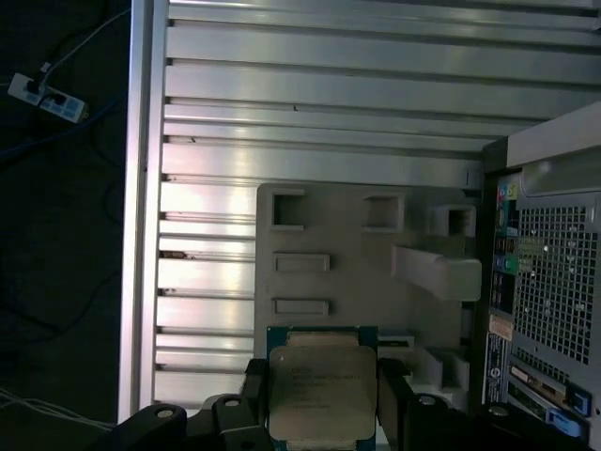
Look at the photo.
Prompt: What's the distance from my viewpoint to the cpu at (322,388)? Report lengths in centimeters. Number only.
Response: 14.6

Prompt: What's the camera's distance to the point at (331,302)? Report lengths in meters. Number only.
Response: 0.383

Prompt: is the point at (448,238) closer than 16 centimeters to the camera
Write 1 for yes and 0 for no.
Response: 0

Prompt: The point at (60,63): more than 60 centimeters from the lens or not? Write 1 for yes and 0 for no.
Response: 1

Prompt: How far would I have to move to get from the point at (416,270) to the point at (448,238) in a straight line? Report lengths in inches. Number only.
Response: 3.7

